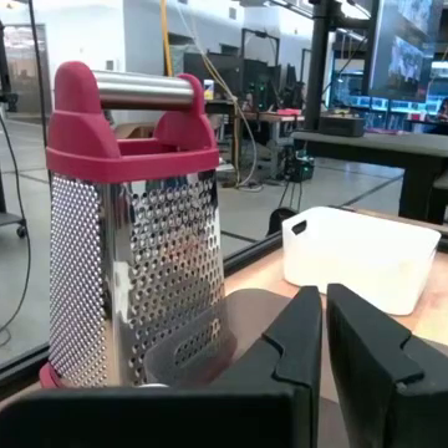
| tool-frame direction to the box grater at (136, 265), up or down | down |
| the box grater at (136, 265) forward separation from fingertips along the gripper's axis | 150 mm |
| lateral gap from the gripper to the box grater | left: 109 mm |
